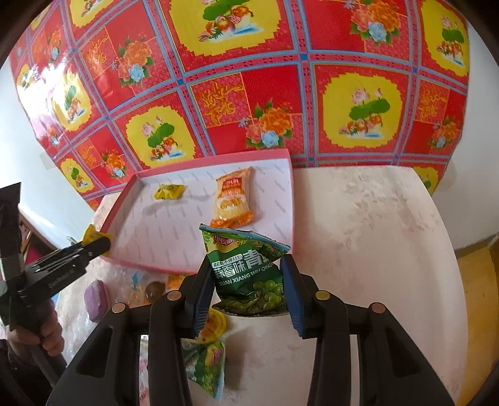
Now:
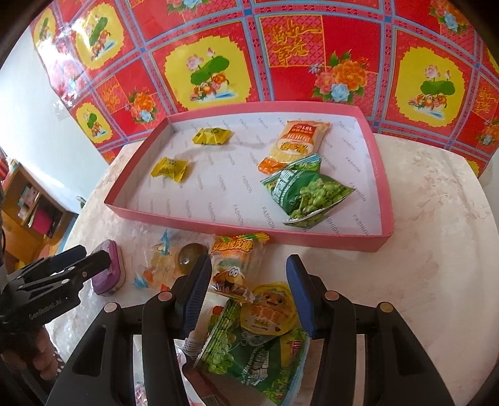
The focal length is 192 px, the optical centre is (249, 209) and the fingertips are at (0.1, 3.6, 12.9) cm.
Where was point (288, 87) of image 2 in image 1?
[224, 142]
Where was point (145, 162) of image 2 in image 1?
[121, 213]
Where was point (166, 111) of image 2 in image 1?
[134, 169]
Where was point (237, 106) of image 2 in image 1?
[187, 162]
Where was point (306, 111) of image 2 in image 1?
[242, 160]
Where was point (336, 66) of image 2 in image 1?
[262, 116]
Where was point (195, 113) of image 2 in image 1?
[156, 170]
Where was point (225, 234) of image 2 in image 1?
[173, 274]
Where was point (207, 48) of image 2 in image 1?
[155, 117]
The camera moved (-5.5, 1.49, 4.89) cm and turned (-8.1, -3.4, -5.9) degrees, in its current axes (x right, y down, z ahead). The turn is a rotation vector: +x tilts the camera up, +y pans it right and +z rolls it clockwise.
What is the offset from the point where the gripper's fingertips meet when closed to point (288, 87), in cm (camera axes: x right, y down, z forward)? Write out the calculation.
In image 1: (224, 142)
Lens distortion: too large to triangulate
Estimated depth ≈ 19.4 cm
Right of the camera ≈ 4.6 cm
Down from the camera ≈ -14.7 cm
From the fingertips = (right, down, depth) − fingertips = (4.6, -14.7, 19.4) − (0.1, 3.6, 12.9) = (4.5, -18.3, 6.5) cm
Between the fingers? no
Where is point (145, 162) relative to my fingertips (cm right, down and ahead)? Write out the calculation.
In image 1: (121, 213)
Lens distortion: too large to triangulate
Estimated depth ≈ 23.5 cm
Right of the camera ≈ -14.8 cm
Down from the camera ≈ -6.6 cm
From the fingertips = (right, down, depth) − fingertips = (-14.8, -6.6, 23.5) − (0.1, 3.6, 12.9) = (-14.9, -10.2, 10.6) cm
Between the fingers? no
